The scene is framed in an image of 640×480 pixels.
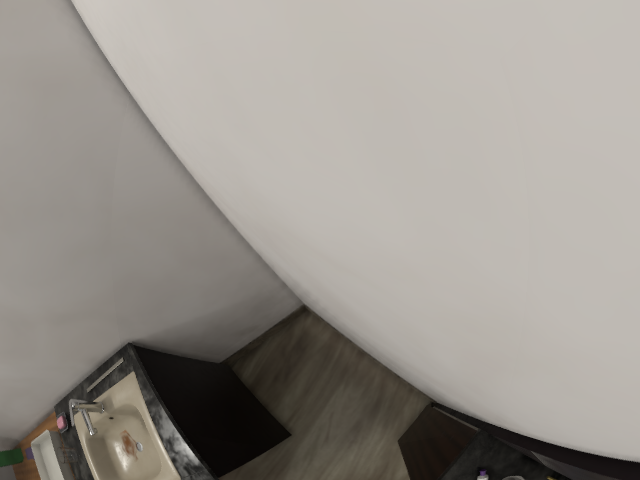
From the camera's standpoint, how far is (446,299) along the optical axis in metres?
0.152

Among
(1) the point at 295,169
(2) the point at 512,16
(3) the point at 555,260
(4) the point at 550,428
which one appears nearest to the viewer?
(2) the point at 512,16

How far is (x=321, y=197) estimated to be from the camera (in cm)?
16.6

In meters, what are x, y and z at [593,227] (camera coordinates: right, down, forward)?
(0.076, -0.003, 0.046)

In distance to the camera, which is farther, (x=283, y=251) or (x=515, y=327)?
(x=283, y=251)

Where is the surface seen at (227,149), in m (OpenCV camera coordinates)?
(-0.083, -0.082, 0.221)

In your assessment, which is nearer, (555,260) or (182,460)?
(555,260)

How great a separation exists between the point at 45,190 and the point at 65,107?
0.181 meters

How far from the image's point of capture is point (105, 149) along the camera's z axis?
38.2 cm

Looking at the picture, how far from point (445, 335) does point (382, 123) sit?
198mm

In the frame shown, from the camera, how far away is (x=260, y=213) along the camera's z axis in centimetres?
33.9

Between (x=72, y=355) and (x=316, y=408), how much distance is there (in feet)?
4.020

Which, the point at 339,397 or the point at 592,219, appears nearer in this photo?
the point at 592,219

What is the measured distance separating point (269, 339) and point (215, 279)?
801 millimetres

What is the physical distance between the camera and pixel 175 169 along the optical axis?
20.54 inches

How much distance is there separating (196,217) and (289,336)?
1076 mm

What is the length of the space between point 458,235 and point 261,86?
11.0 centimetres

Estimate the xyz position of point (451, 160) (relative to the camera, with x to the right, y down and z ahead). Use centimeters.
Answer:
(4.1, -2.5, 7.3)

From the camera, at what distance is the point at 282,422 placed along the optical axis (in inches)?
49.52

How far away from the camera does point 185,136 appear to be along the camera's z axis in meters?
0.299

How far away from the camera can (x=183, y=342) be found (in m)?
1.016

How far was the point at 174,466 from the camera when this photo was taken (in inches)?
21.03

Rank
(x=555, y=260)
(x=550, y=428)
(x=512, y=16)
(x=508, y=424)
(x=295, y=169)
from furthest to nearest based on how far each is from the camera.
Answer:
(x=508, y=424) > (x=550, y=428) > (x=295, y=169) > (x=555, y=260) > (x=512, y=16)
